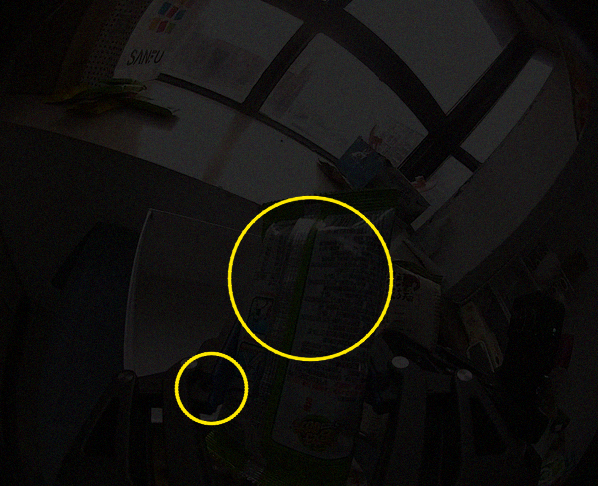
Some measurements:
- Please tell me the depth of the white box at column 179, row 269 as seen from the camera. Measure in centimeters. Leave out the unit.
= 28.9
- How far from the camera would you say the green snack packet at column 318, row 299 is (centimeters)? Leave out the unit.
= 8.7
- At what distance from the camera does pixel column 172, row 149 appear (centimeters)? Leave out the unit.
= 28.3
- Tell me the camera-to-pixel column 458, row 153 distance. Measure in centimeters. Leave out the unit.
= 74.3
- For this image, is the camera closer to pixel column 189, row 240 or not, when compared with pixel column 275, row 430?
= No
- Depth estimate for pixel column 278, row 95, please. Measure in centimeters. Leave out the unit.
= 65.9
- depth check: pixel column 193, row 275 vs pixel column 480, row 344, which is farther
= pixel column 480, row 344
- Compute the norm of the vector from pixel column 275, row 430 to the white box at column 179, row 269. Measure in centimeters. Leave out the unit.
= 26.6
